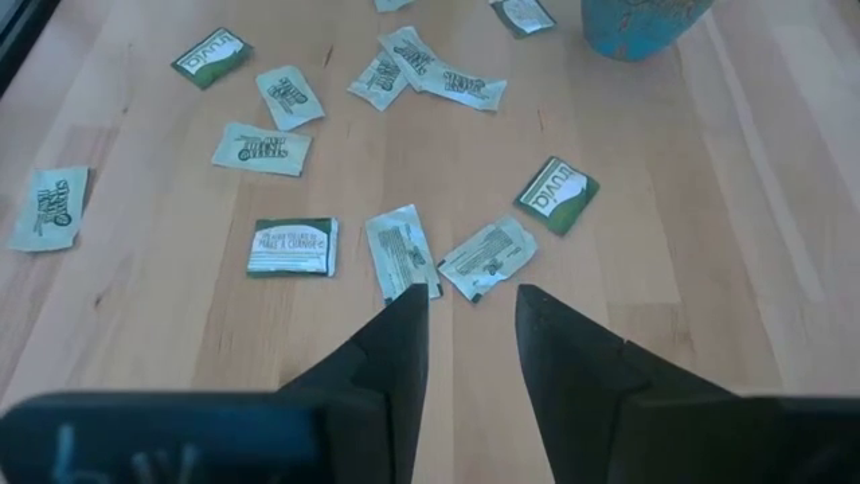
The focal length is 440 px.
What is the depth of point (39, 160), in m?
0.29
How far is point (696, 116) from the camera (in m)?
0.34
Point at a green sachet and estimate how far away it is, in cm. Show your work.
Pixel: (49, 219)
Opposite edges: (26, 204), (80, 213)
Size in pixels = sqrt((80 - 26)^2 + (213 - 204)^2) = 55 px
Actual size: about 3.6 cm
Depth = focal length * actual size / size in pixels = 440 * 3.6 / 55 = 28.8 cm
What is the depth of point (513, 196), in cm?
29.5
